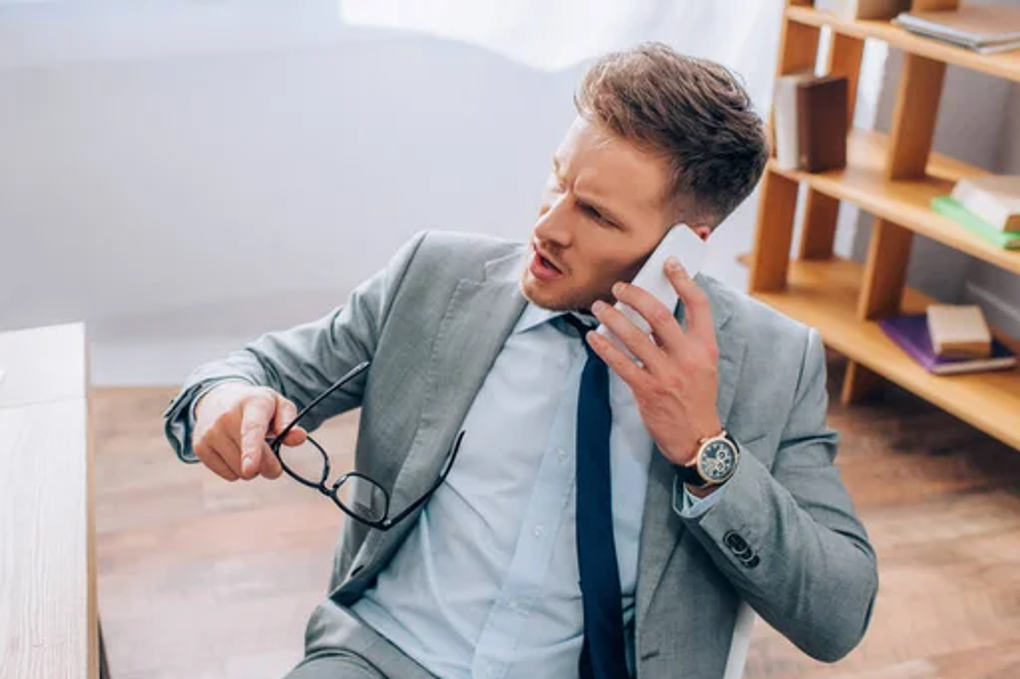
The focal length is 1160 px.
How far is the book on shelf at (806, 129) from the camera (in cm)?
265.4
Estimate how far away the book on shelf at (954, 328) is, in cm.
255.5
